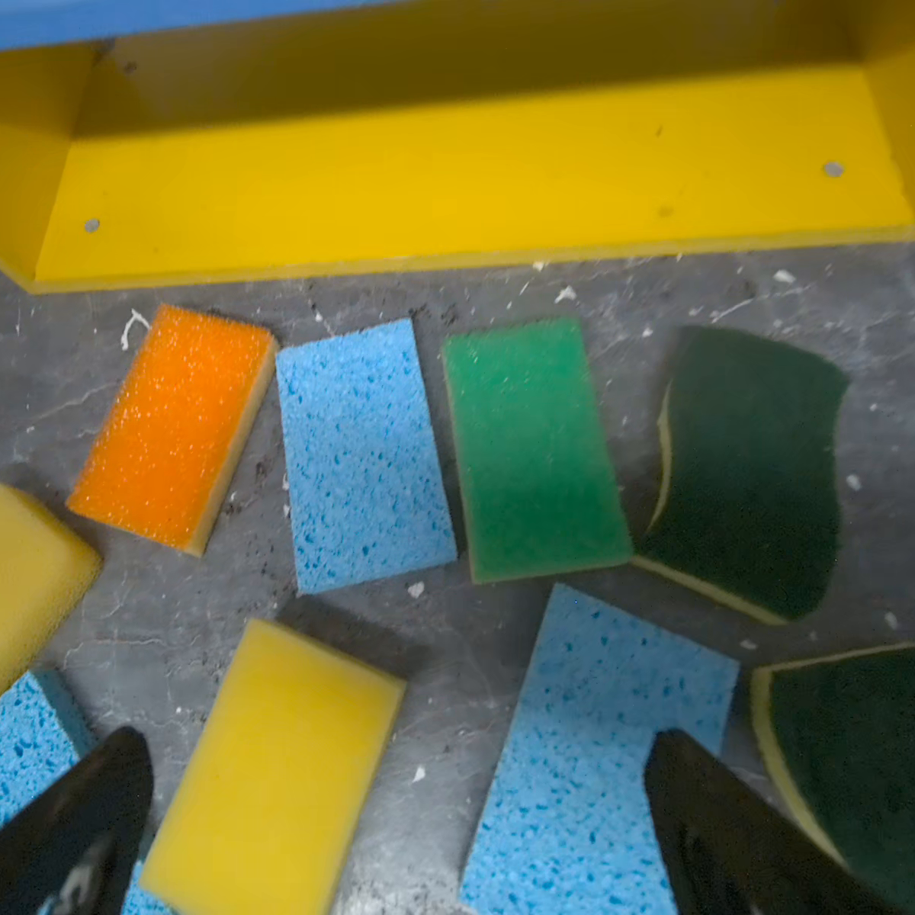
### If the arm on the image's right takes whichever of the two is further right, which does it take, the orange sponge near (x=170, y=443) or the light blue sponge near (x=368, y=500)?
A: the light blue sponge B: the orange sponge
A

### If the orange sponge near (x=170, y=443) were pushed straight away from the light blue sponge near (x=368, y=500), which way would it move from the camera's view, right or left?
A: right B: left
B

